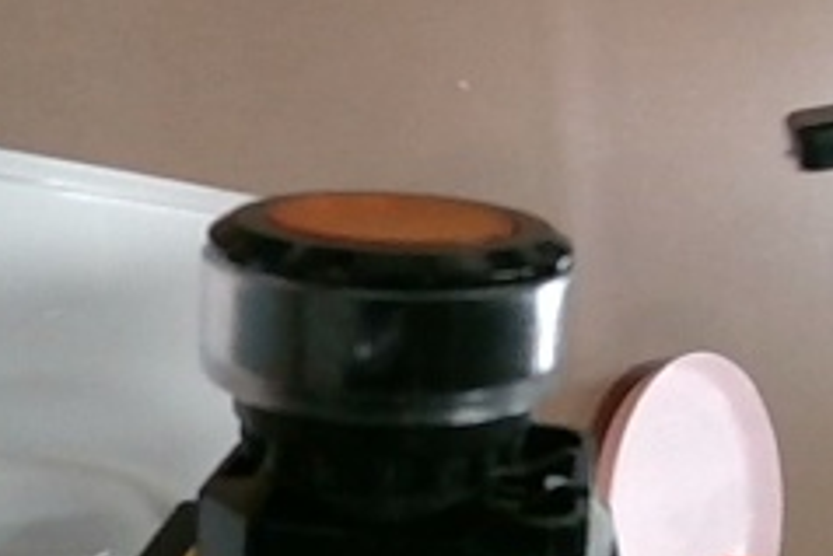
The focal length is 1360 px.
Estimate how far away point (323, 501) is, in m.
0.125
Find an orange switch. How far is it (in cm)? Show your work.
Pixel: (386, 305)
Edge pixels: (201, 311), (565, 311)
Size in pixels = 565 − 201 = 364 px
Physical size ≈ 3.4 cm
Distance = focal length × physical size / size in pixels = 1360 × 3.4 / 364 = 12.7 cm
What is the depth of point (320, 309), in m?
0.120
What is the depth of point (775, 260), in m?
0.897
